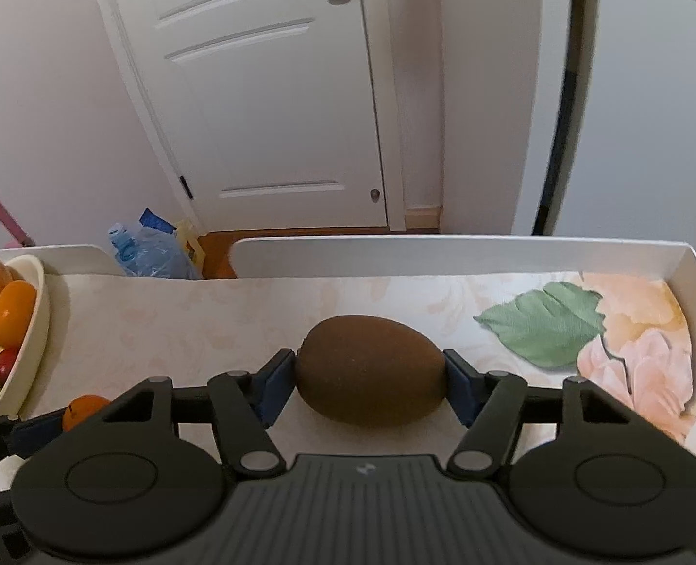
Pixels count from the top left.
What depth would a depth sensor at the camera report for the surface at column 297, row 339? Round it. Use a full sentence.
=> Seen from the camera, the surface at column 297, row 339 lies at a depth of 7 in.
Find out if the surface at column 314, row 140 is farther than 20 in from the camera
=> yes
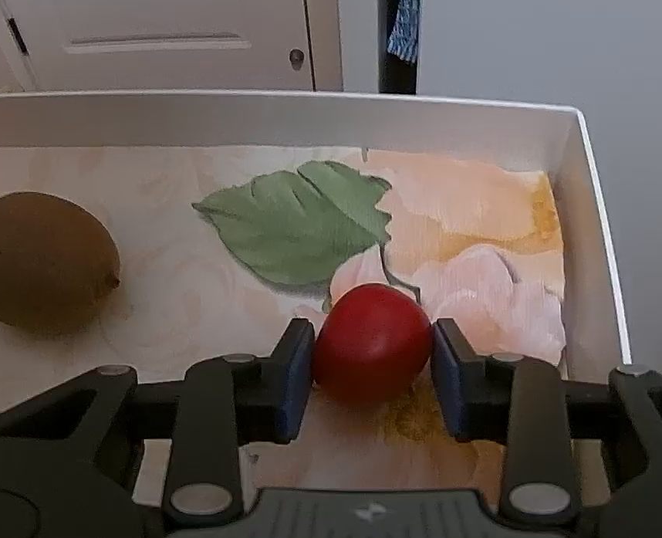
What depth would a depth sensor at the camera report for the surface at column 62, row 136? Round it. Use a full sentence.
=> Seen from the camera, the surface at column 62, row 136 lies at a depth of 9 in.
Find out if the surface at column 58, row 103 is farther than 10 in from the camera
=> no
